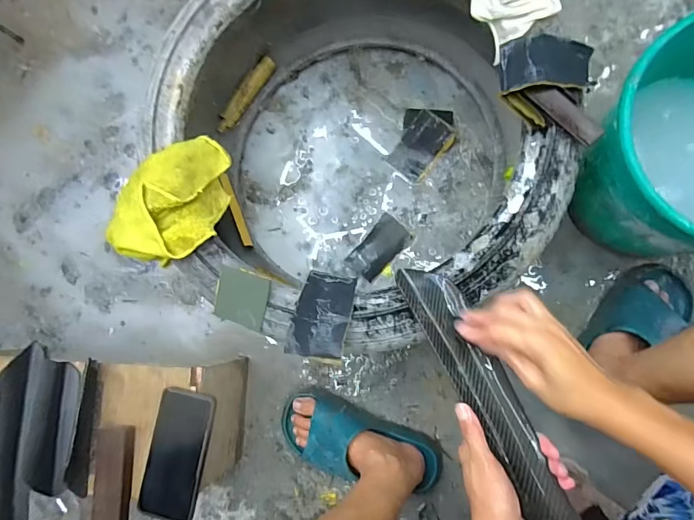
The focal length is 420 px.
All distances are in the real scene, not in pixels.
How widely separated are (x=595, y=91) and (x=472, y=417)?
0.608m

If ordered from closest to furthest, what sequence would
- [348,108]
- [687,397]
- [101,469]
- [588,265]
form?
[687,397] → [101,469] → [588,265] → [348,108]

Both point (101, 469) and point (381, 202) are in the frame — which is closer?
point (101, 469)

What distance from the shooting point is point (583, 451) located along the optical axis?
673 mm

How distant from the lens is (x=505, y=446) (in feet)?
1.386

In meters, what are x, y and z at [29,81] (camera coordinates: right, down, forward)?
(-0.658, -0.370, 0.862)

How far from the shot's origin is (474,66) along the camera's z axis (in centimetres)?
71.3

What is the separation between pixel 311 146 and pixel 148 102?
11.41 inches

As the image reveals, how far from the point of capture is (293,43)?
75.1cm

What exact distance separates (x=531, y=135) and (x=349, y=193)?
338mm

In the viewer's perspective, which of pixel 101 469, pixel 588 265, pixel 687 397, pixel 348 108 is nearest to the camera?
pixel 687 397

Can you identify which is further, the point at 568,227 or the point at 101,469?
the point at 568,227

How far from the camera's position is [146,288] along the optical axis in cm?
79.9

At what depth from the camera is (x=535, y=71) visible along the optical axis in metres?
0.497

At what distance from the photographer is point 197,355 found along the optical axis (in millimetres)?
760

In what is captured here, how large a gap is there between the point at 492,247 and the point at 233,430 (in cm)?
50.6

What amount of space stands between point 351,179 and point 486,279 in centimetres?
35.6

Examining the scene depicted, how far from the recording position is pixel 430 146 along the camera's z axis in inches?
28.85

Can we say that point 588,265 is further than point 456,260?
Yes

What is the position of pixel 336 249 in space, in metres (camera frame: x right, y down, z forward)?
(-0.019, -0.018, 0.745)

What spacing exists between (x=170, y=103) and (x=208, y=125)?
177 millimetres

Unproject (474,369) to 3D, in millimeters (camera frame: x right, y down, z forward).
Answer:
(137, 118, 448)

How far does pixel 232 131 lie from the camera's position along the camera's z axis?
777mm
